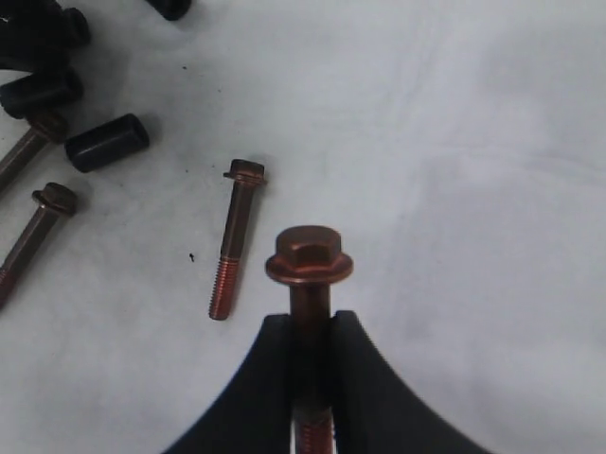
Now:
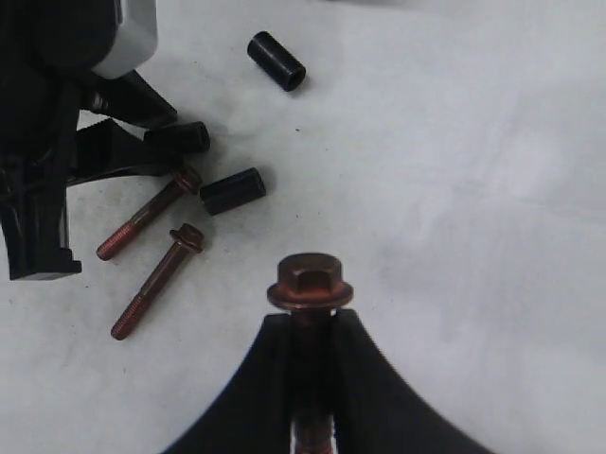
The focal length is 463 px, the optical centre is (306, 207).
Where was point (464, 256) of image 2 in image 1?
[375, 211]
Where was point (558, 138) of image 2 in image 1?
[480, 72]
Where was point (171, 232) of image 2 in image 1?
[35, 193]
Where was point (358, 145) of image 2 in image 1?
[256, 84]
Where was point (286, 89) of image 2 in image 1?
[168, 17]
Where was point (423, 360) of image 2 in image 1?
hidden
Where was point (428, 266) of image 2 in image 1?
[336, 223]
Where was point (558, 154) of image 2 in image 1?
[480, 91]
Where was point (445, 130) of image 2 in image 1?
[355, 66]
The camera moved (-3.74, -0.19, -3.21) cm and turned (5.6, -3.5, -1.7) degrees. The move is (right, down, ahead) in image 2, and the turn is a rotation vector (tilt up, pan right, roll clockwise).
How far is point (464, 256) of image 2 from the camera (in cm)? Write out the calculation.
Same point in image 1: (375, 211)
Lens distortion: small
Without the rotation = (375, 211) rotated by (-5.6, 3.5, 1.7) degrees = (404, 259)
Disparity in x = 404 − 464 = -60 px
Pixels from centre = 404 − 306 = 98 px
Depth = (focal length × move right − pixels from centre × move ahead) ÷ disparity = (463 × (-3.74) − 98 × (-3.21)) ÷ (-60) = (-1731.62 − (-314.58)) ÷ (-60) = -1417.04 ÷ (-60) = 23.6 cm
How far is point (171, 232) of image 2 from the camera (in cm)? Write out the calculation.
Same point in image 1: (35, 193)
Lens distortion: small
Without the rotation = (35, 193) rotated by (-5.6, 3.5, 1.7) degrees = (71, 231)
Disparity in x = 71 − 171 = -100 px
Pixels from centre = 71 − 306 = -235 px
Depth = (focal length × move right − pixels from centre × move ahead) ÷ disparity = (463 × (-3.74) − (-235) × (-3.21)) ÷ (-100) = (-1731.62 − 754.35) ÷ (-100) = -2485.97 ÷ (-100) = 24.9 cm
